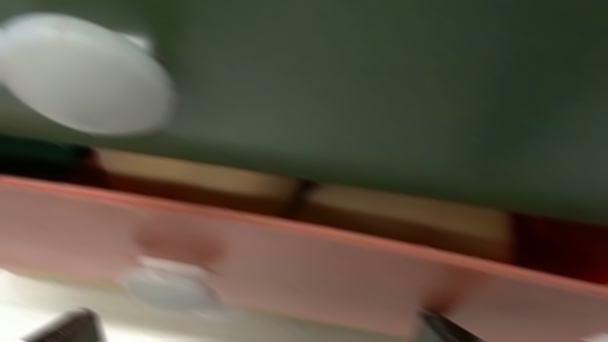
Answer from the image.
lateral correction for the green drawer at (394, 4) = right
